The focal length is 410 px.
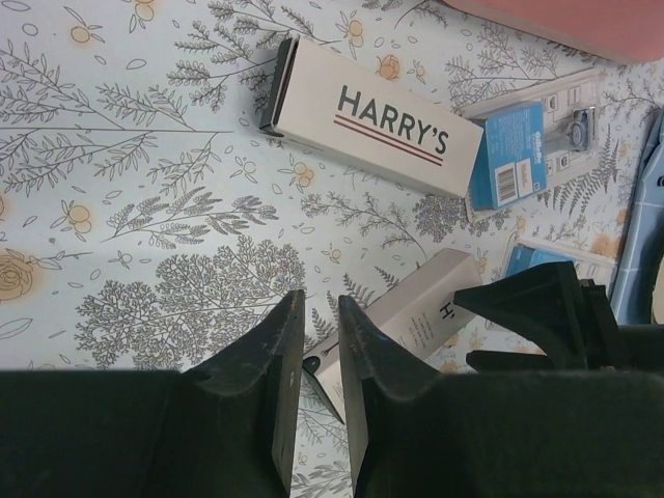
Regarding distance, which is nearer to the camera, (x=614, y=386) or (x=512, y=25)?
(x=614, y=386)

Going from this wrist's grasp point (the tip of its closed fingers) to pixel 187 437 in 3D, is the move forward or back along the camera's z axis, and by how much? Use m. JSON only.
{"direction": "back", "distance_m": 0.115}

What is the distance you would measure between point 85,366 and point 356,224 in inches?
8.28

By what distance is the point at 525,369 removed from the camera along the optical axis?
1.057 feet

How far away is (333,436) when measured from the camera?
0.355m

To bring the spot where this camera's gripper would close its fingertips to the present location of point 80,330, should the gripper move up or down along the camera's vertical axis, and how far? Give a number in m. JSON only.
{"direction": "down", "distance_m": 0.030}

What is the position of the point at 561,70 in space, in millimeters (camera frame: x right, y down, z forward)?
(231, -177, 390)

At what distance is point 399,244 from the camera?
34.5cm

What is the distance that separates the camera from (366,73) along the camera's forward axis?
261 millimetres

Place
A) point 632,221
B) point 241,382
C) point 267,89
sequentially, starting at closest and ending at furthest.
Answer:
1. point 241,382
2. point 267,89
3. point 632,221

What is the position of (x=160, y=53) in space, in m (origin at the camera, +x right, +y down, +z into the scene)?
(-0.096, -0.117, 0.237)

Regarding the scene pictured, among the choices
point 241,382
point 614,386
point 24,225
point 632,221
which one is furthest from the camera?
point 632,221

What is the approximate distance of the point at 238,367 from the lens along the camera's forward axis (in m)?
0.080

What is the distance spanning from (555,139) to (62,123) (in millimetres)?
397

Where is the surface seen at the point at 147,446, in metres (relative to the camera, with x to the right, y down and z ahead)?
(-0.013, 0.014, 0.030)

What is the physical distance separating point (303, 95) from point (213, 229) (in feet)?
0.341

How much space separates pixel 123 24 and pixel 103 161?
7.7cm

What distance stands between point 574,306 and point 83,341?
306 mm

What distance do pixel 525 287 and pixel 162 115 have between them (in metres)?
0.272

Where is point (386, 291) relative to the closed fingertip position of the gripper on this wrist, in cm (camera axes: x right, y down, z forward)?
(5.5, 1.5, 20.0)

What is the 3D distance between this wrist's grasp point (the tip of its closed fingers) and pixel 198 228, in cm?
14.8

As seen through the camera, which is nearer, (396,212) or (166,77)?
(166,77)

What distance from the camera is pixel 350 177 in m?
0.310

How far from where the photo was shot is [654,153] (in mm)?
467

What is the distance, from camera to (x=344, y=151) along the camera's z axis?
10.48 inches

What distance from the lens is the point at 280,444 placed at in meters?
0.073

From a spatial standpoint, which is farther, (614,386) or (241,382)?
(241,382)
